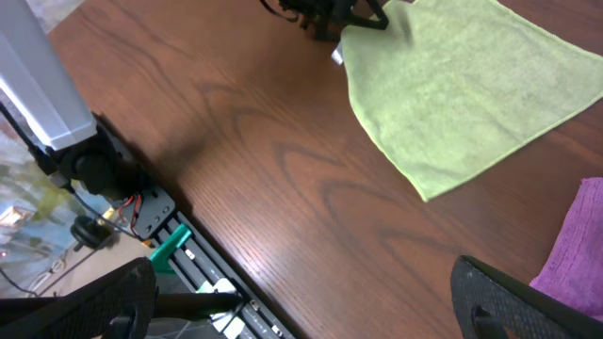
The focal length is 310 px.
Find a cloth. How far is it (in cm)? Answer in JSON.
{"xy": [467, 80], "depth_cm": 44.0}
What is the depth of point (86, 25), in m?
0.71
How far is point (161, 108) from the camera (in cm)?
55.9
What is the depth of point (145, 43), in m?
0.64
